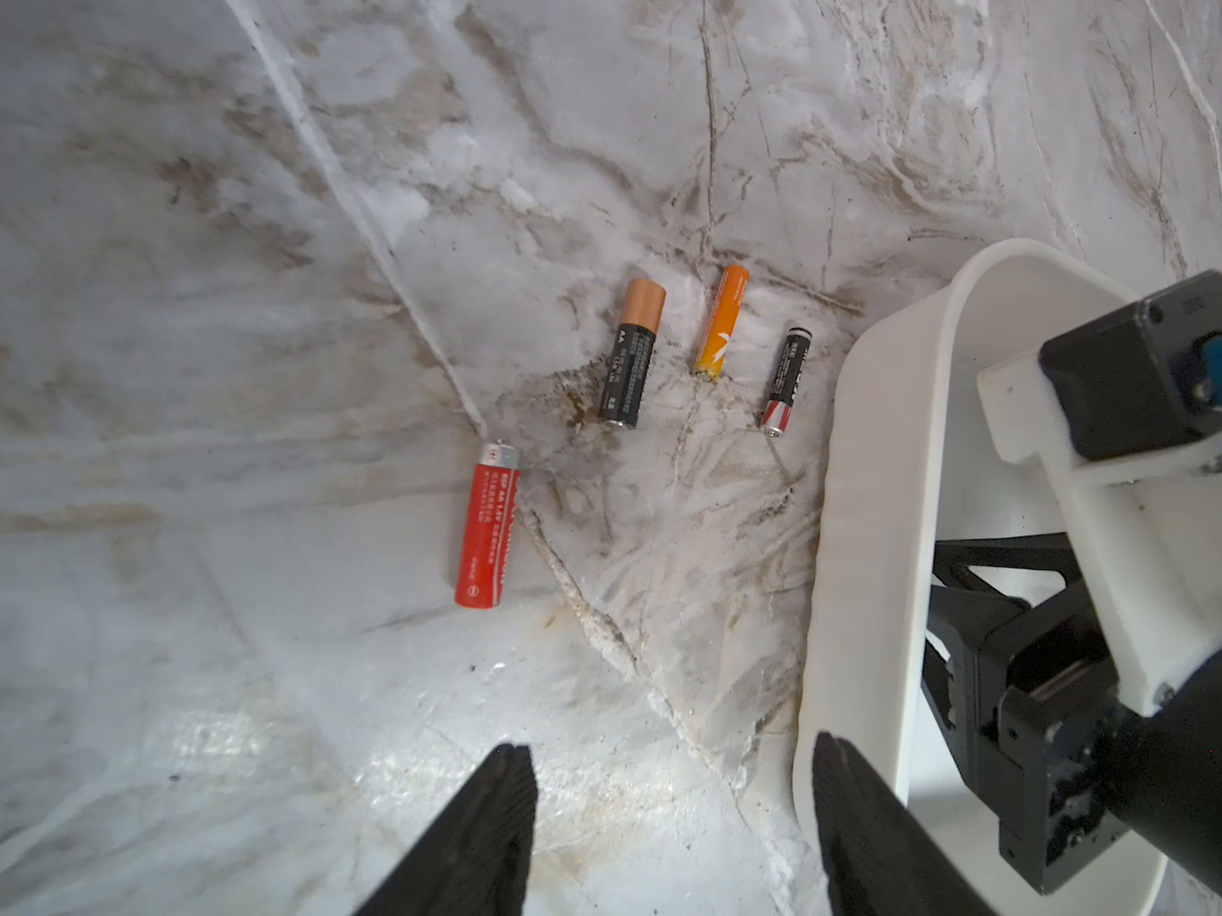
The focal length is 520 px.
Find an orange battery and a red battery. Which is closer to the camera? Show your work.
Orange battery: pixel (732, 282), depth: about 19.6 cm
Red battery: pixel (497, 473), depth: about 16.1 cm
Depths: 16.1 < 19.6
Closer: red battery
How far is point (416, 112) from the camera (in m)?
0.16
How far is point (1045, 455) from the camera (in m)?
0.14
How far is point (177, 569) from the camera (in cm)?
13.8
